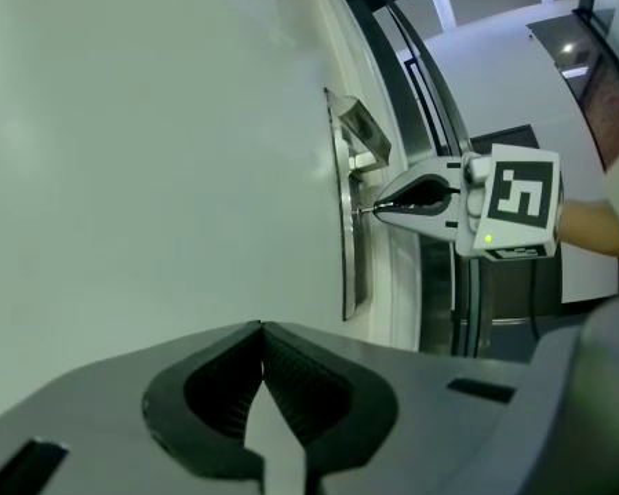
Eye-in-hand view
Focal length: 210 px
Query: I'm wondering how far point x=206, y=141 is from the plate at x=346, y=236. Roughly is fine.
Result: The distance is about 194mm.
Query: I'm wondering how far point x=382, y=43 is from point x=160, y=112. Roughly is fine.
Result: The distance is about 981mm.
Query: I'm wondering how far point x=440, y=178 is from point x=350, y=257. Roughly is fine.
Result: The distance is about 140mm.
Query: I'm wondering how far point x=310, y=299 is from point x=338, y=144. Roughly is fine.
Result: The distance is about 207mm.
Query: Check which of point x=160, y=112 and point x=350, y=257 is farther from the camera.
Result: Probably point x=350, y=257.
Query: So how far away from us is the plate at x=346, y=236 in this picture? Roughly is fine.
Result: Maybe 263mm.
